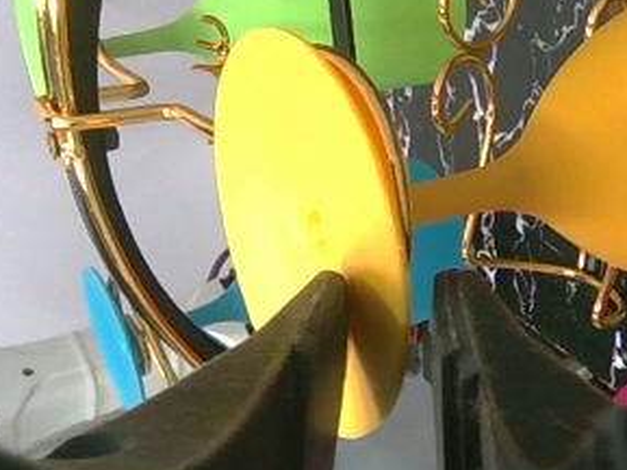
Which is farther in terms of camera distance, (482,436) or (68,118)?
(68,118)

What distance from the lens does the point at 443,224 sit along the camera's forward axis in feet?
1.334

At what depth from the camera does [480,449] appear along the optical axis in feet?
0.251

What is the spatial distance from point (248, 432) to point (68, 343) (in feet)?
1.864

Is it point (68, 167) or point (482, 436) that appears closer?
point (482, 436)

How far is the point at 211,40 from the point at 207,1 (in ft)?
0.077

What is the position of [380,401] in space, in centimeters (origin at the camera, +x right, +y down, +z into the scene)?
(1.2, 2.8, 14.4)

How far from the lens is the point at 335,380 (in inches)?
5.10

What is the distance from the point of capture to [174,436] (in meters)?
0.079

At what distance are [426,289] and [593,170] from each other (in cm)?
24.8

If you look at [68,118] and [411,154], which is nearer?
[68,118]

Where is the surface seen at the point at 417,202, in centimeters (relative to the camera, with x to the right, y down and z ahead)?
(2.1, -0.6, 16.6)

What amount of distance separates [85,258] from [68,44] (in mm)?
758

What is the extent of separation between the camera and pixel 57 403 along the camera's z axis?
59.8 centimetres

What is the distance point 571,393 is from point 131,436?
4.3 cm

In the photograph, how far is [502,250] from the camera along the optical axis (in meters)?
0.583

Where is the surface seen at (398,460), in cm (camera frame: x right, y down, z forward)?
(8.7, 22.7, 87.2)

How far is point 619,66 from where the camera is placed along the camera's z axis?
181 mm

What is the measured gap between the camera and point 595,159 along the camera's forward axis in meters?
0.176

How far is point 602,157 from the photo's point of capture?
17.6 cm

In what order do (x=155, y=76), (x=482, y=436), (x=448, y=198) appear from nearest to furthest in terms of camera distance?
(x=482, y=436) → (x=448, y=198) → (x=155, y=76)

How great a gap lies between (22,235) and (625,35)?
813 mm

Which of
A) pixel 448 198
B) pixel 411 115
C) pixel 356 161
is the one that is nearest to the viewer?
pixel 356 161
